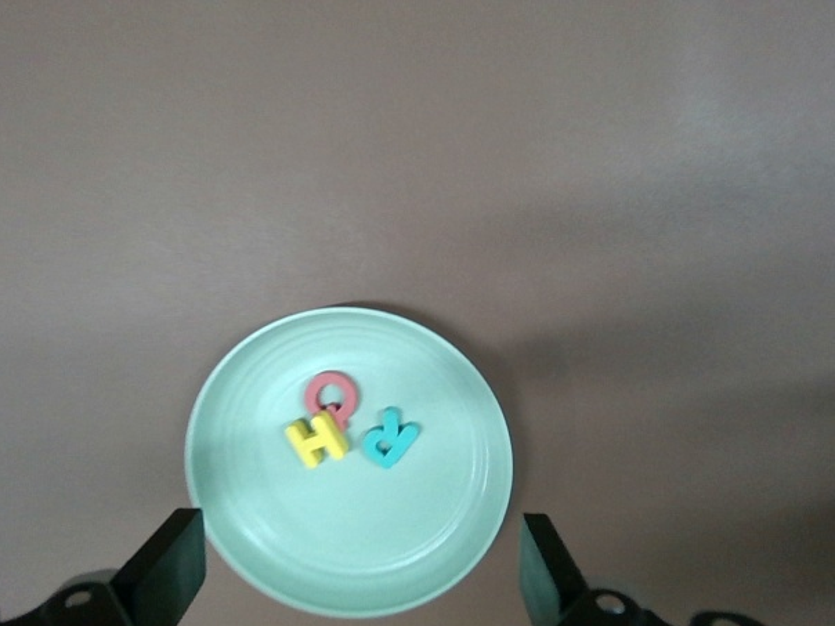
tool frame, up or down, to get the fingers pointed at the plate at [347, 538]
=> Down.
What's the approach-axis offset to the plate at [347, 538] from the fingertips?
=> 18.3 cm.
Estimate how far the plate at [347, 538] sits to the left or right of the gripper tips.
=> 2.3 cm to the left.
